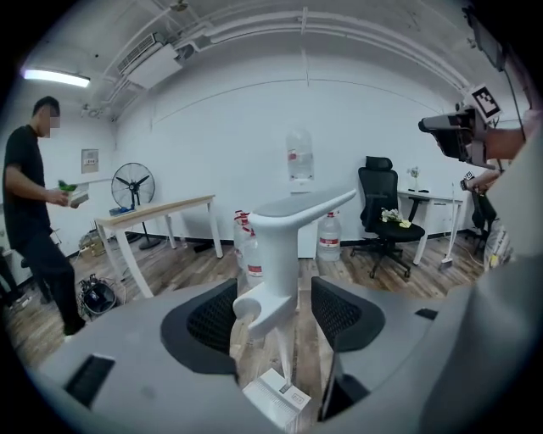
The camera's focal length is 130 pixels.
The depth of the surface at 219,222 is 166.2 cm.
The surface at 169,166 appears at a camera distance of 154.9 cm.
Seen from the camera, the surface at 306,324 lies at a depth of 63.4 cm.
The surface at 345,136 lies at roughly 119.7 cm from the camera.
